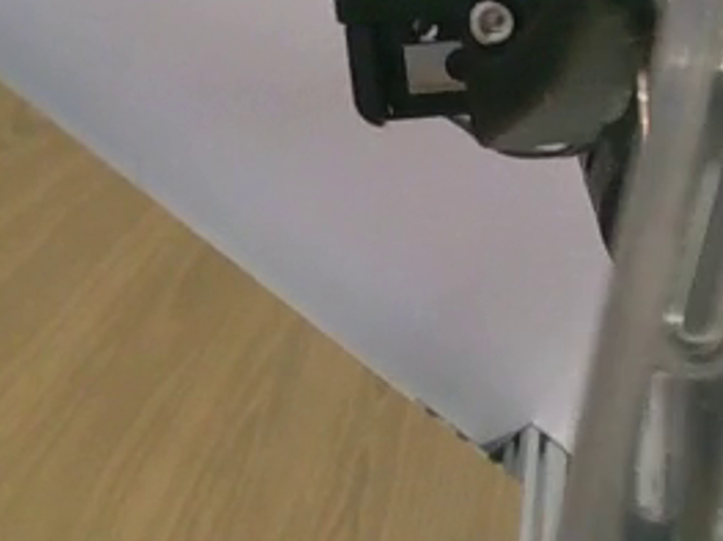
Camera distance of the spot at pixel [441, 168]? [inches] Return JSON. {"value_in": 28.3}
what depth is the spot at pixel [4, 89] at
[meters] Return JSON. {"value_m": 0.677}
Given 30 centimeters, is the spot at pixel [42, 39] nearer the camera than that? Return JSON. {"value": false}
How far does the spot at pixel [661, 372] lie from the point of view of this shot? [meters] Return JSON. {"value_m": 0.071}
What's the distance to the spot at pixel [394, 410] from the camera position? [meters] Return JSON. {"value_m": 0.716}
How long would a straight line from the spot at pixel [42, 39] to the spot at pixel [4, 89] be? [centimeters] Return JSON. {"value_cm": 6.1}
